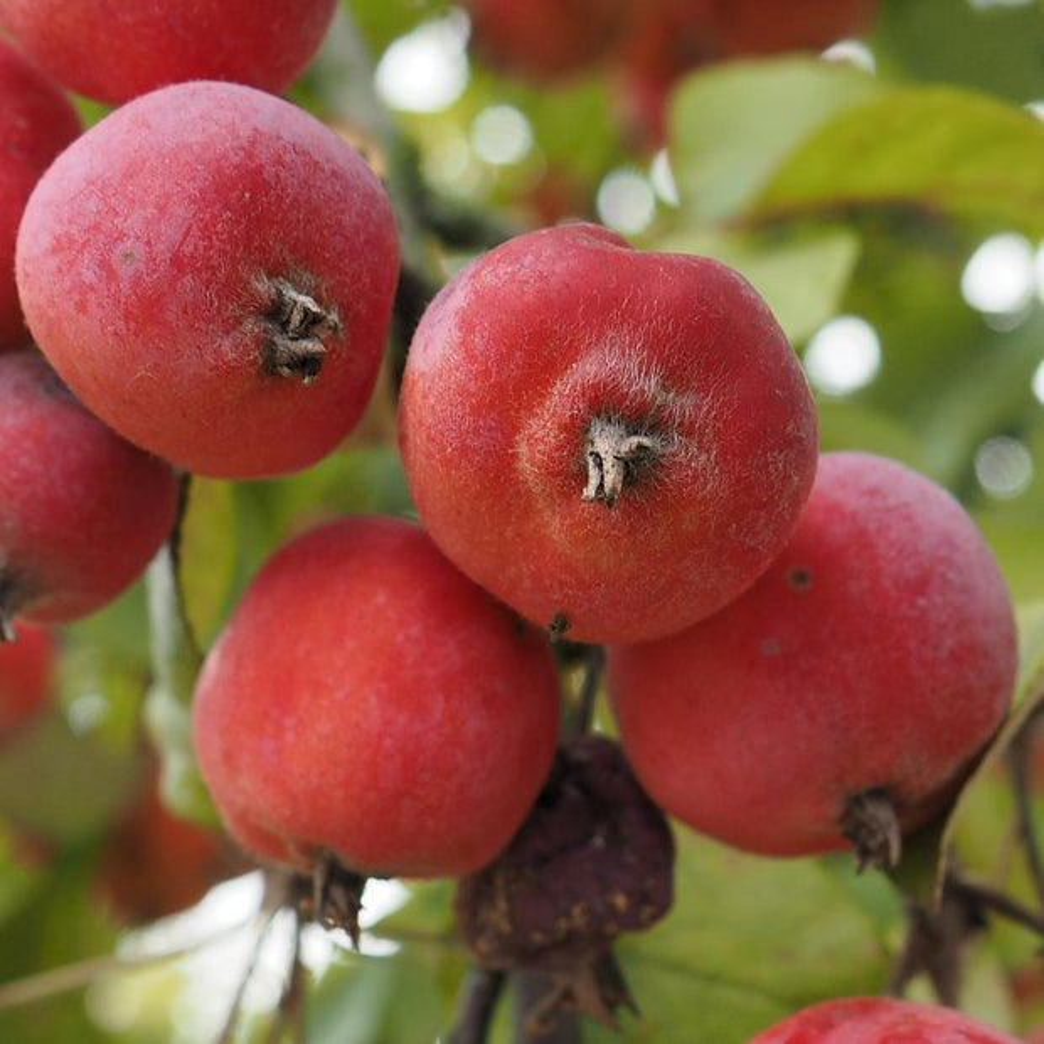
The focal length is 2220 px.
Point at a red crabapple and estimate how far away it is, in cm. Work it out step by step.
Position in the image: (605, 433)
Opposite edges: (433, 302), (770, 561)
Apparent span = √((770 - 433)² + (561 - 302)²) = 425 px
Physical span ≈ 3.5 cm
Depth = focal length × physical span / apparent span = 2220 × 3.5 / 425 = 18.3 cm
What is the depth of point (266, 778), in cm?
20.7
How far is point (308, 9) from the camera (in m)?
0.212
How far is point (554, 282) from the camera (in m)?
0.182
